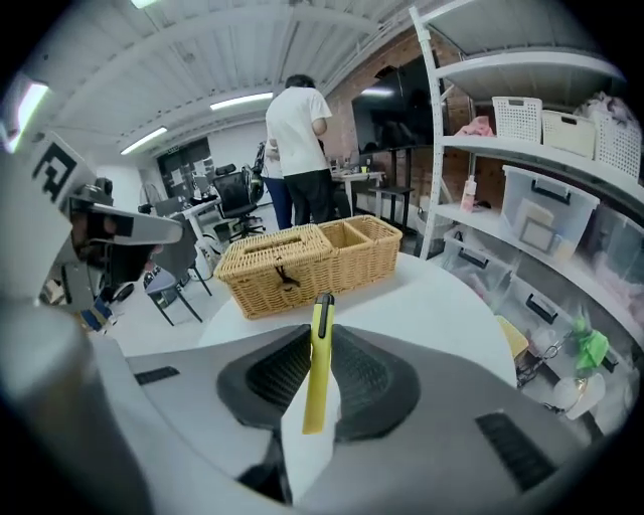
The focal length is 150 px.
* **farther-by the spot at pixel 413,213 vs the spot at pixel 372,328 (cm):** 154.9
* **depth at the basket @ 302,262 (cm):** 21.3
* **the spot at pixel 363,270 depth (from camera) (cm):** 26.1
* **Distance (the basket @ 302,262, the spot at pixel 353,256) (cm):** 8.2
* **the spot at pixel 353,256 distance to camera (cm):** 24.0
* **distance camera to the spot at pixel 300,244 (cm):** 23.9
* **estimated 3D distance, the spot at pixel 391,216 to the spot at pixel 413,213 (cm):** 29.1
